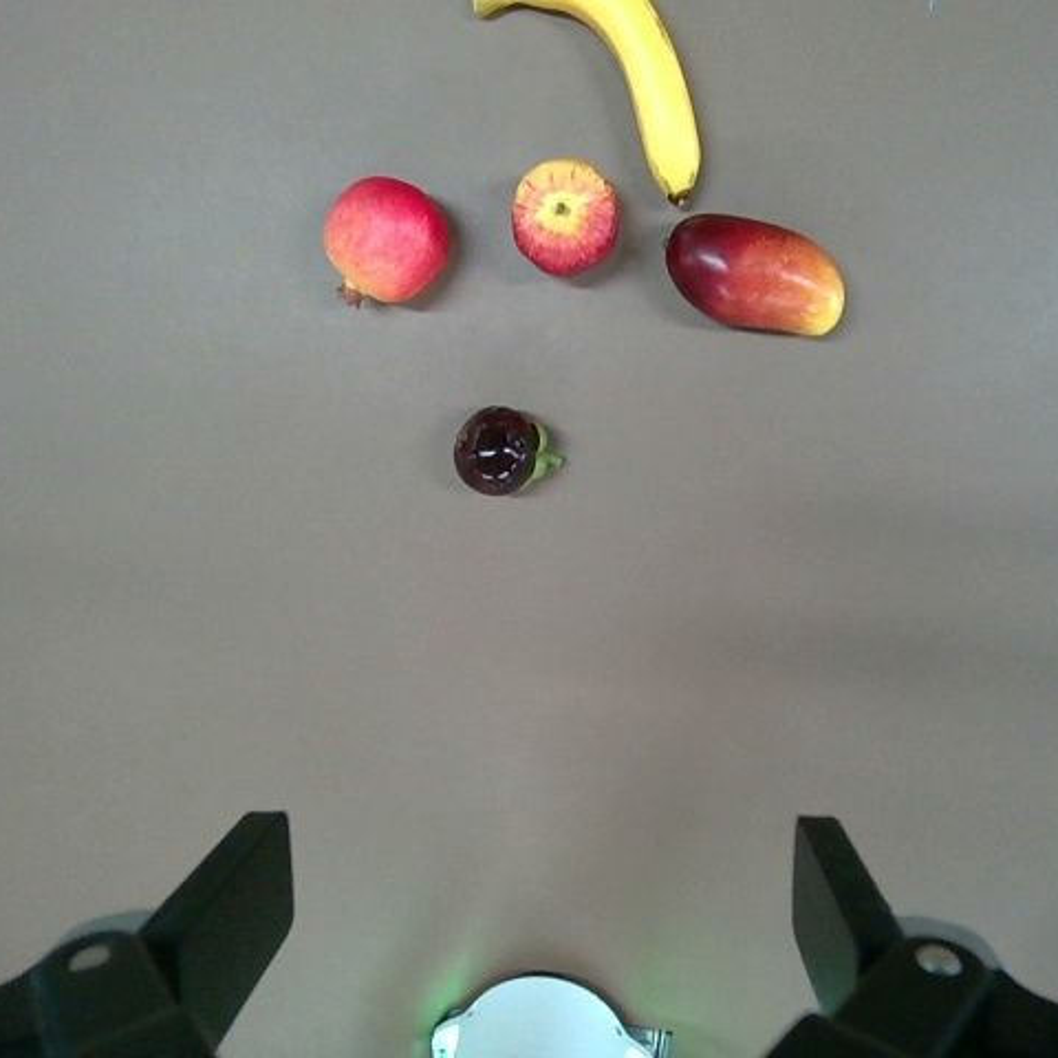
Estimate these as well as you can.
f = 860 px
- Would a 10 centimeters slot accommodate the mango widthwise? Yes or no?
- Yes
- How long does the mango measure from end to end?
- About 11.8 centimeters
- how far is it the banana at (644, 91) to the mango at (759, 274)
- About 14.0 centimeters
